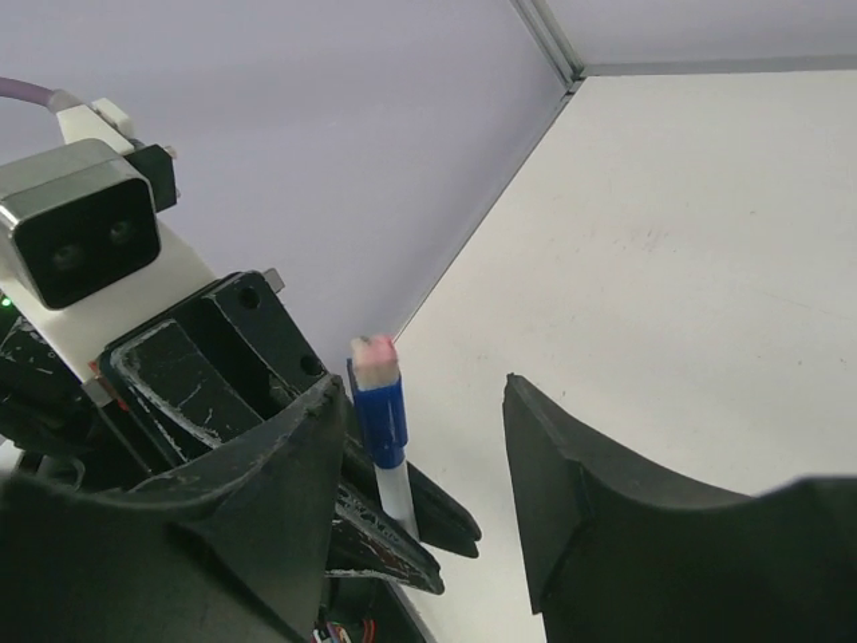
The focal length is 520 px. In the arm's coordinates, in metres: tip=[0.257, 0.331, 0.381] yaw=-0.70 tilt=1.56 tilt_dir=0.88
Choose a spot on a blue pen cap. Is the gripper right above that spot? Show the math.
Blue pen cap: pixel (379, 407)
Going straight down, the gripper lands at: (740, 596)
Gap right in the image ~ 0.001 m
Gap up in the image ~ -0.016 m (measured in the arm's xy plane; from this camera angle, the point appears above the landing spot)
Image right, in the arm's axes = (cos(yaw), sin(yaw)) = (cos(-0.70), sin(-0.70)) = (0.765, -0.644)
Image up, in the arm's axes = (-sin(yaw), cos(yaw)) = (0.644, 0.765)
Move = gap right * image right + gap up * image up = 0.001 * (0.765, -0.644) + (-0.016) * (0.644, 0.765) = (-0.010, -0.013) m
New position = tip + move = (0.257, 0.331) + (-0.010, -0.013) = (0.247, 0.318) m
Distance to move = sqrt((-0.010)**2 + (-0.013)**2) = 0.016 m
Lined up (within 0.02 m)? 0.016 < 0.02, so yes
